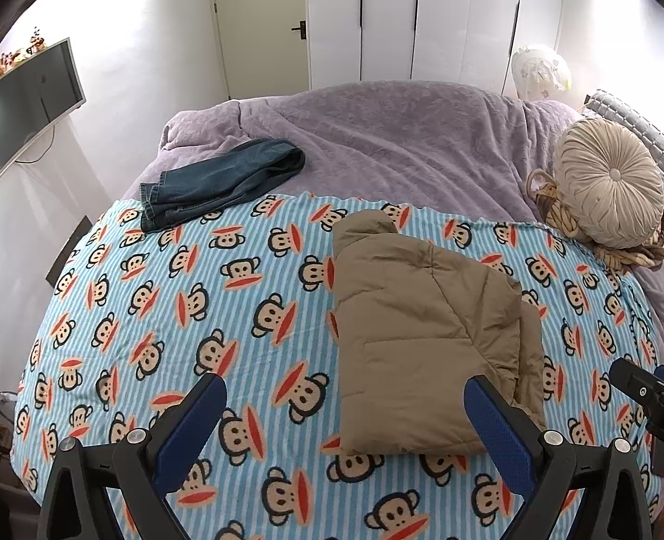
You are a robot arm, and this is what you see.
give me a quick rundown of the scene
It's a bedroom with a bed covered by a blue striped monkey-print sheet and a greyish-purple blanket towards the back. A folded tan padded garment and some folded dark denim lie on the bed, with a round beige cushion on the right. Black gripper fingers with blue pads show at the bottom, and a door and white cabinets are at the back.
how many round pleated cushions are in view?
There is one round pleated cushion.
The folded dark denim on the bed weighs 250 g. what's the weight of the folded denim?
The folded denim weighs 250 g.
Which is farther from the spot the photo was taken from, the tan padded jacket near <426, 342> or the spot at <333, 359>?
The spot at <333, 359>.
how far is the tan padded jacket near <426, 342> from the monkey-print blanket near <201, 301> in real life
37.9 cm.
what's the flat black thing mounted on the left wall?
A wall-mounted TV
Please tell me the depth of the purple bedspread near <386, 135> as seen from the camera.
83.9 cm.
